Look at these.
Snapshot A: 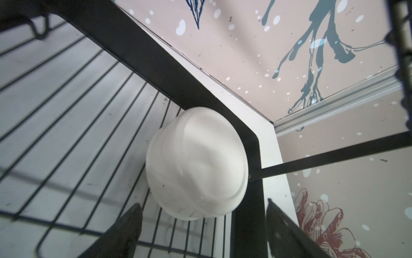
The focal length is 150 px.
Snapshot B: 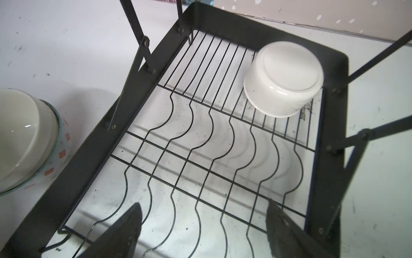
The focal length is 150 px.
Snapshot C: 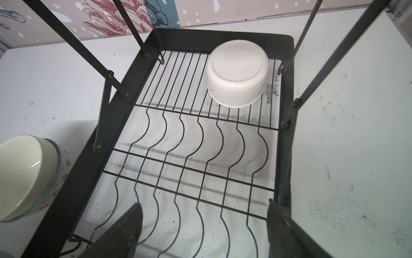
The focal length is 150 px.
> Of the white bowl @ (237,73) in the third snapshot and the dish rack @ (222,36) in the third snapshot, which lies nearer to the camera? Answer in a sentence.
Between the white bowl @ (237,73) in the third snapshot and the dish rack @ (222,36) in the third snapshot, the one that comes first in depth is the white bowl.
